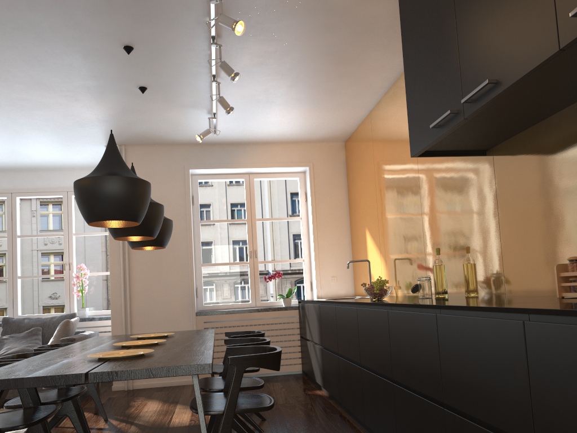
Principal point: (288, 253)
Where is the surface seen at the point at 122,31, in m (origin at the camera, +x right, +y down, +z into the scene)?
(-1.12, -1.50, 3.35)

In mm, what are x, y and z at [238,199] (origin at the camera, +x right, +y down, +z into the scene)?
(-5810, -6232, 57402)

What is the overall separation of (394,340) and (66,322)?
382 centimetres

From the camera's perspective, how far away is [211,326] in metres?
5.76

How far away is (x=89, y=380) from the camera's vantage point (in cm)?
218

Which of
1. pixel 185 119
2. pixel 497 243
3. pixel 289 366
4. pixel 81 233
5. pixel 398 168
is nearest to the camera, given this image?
pixel 497 243

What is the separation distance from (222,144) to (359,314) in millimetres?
3357

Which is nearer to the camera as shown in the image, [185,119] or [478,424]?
[478,424]

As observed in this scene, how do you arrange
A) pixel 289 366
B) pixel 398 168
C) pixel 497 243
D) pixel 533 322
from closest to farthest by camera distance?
pixel 533 322
pixel 497 243
pixel 398 168
pixel 289 366

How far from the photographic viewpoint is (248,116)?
5.10 meters

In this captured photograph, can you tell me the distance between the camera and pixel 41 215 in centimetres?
5782

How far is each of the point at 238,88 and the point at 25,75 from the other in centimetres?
169

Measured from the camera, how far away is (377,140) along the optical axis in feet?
16.2

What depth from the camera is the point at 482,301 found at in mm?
2180

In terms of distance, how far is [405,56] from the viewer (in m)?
2.96

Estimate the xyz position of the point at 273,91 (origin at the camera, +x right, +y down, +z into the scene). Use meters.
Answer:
(-0.14, -1.46, 4.49)

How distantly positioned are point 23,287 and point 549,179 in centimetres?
6288

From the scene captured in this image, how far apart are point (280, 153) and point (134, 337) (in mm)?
3042

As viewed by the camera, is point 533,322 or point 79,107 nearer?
point 533,322

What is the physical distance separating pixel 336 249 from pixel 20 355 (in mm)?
3662

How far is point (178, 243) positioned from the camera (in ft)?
19.0

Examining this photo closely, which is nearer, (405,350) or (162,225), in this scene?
(405,350)

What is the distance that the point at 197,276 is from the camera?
19.7 ft
